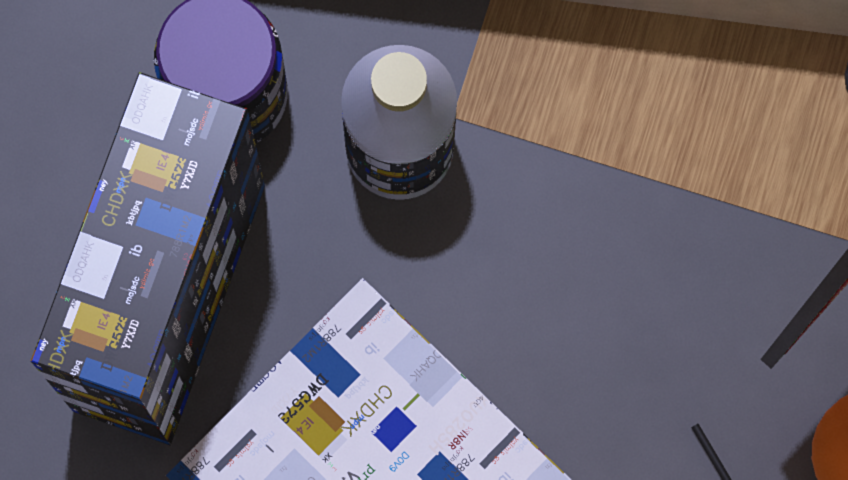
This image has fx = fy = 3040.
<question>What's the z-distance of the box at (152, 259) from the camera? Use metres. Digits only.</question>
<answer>1.59</answer>
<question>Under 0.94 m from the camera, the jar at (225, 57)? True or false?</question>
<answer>false</answer>
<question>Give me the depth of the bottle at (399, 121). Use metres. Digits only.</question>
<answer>1.66</answer>
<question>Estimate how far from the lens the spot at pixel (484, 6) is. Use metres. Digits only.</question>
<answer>1.83</answer>
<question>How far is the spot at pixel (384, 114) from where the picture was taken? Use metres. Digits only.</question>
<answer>1.66</answer>
